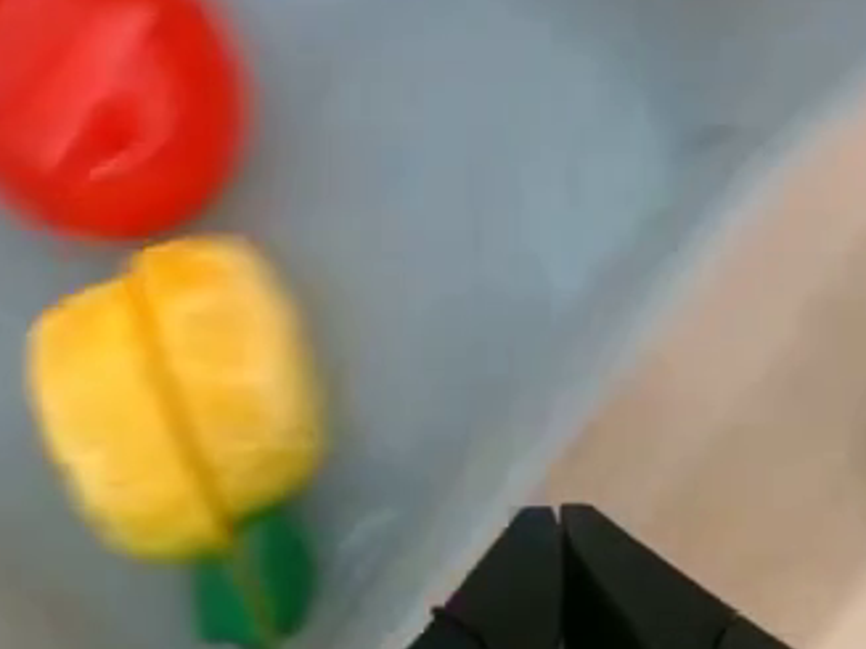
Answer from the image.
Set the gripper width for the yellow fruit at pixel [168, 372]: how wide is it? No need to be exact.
53 mm.
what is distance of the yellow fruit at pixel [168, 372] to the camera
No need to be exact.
160 mm.
